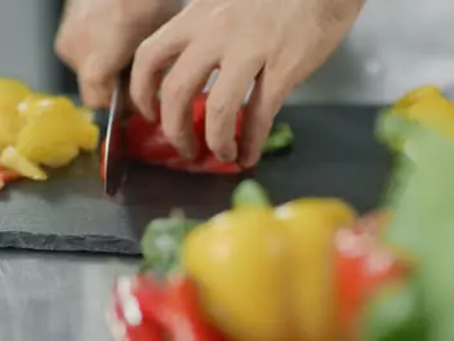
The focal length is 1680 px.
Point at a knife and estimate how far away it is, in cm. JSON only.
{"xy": [115, 134], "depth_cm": 132.7}
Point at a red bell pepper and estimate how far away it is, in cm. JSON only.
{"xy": [165, 151], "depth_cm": 135.8}
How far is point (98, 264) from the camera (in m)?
1.193
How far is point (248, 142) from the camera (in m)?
1.328
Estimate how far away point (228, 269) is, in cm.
90.4
